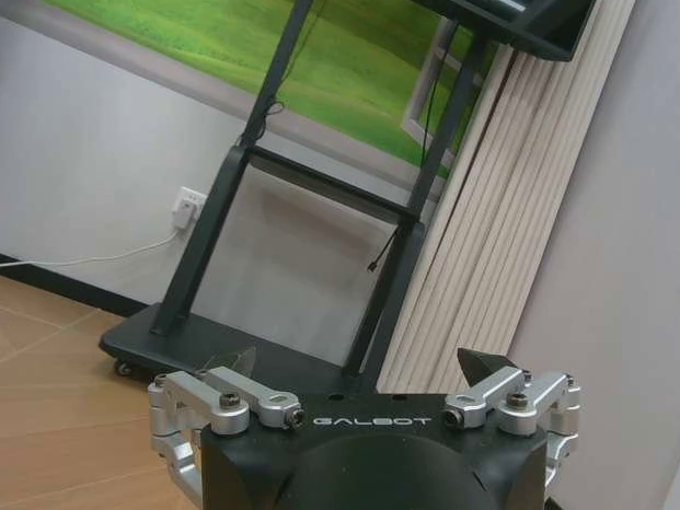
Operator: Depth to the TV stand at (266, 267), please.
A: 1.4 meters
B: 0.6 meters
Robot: A
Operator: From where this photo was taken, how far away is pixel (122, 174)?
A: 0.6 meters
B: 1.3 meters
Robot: B
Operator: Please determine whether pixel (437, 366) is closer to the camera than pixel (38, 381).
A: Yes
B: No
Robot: B
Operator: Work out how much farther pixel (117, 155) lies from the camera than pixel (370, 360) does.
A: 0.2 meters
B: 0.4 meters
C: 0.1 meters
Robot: A
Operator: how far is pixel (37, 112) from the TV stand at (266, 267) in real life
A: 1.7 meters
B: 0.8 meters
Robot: B
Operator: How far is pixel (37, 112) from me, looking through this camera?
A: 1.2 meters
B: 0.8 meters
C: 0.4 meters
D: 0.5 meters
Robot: A
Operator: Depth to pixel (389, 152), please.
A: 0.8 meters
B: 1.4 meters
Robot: B
